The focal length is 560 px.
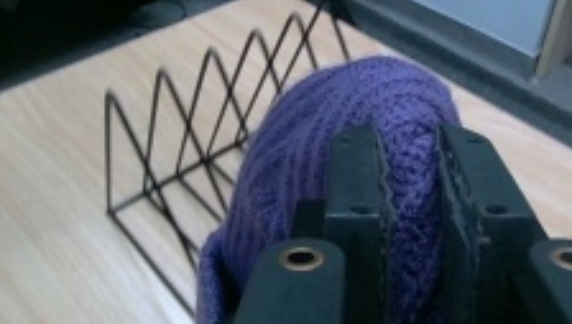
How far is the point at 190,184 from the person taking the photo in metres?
0.499

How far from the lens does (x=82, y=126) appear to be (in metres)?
0.562

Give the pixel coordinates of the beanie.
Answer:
(330, 136)

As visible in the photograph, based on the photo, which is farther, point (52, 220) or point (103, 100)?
point (103, 100)

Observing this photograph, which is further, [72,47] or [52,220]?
[72,47]

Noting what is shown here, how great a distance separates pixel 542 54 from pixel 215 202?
1.317m

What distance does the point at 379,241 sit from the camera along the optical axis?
77 mm

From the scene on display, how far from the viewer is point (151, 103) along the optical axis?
1.914 feet

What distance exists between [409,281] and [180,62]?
22.62 inches

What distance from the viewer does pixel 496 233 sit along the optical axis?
74mm

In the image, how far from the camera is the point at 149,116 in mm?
568

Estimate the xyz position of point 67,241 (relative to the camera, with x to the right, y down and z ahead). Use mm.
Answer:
(-168, 61, 461)

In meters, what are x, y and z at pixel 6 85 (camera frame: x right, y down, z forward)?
(-0.757, -0.213, 1.619)

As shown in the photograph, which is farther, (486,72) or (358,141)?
(486,72)

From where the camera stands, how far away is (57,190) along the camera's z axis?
50.3 cm

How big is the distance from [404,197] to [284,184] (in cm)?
5.2

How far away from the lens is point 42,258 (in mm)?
450

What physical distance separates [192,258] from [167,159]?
0.118 metres
